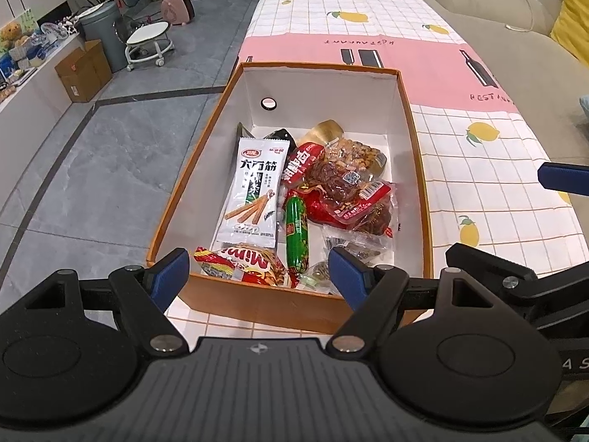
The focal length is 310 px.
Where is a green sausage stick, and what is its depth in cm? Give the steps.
Location: (295, 234)
Endpoints: (295, 195), (298, 277)
Size in the image = sqrt((298 - 295)**2 + (277 - 195)**2) = 82 px
True size ~ 8.6 cm
Depth = focal length * true size / size in the image = 310 * 8.6 / 82 = 32.5 cm
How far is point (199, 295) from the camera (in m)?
0.25
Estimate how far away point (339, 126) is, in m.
0.42
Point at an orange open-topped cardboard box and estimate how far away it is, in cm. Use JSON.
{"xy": [421, 189], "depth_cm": 23.3}
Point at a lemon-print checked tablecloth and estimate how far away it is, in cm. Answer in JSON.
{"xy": [485, 168], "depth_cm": 36.0}
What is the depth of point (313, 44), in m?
0.63
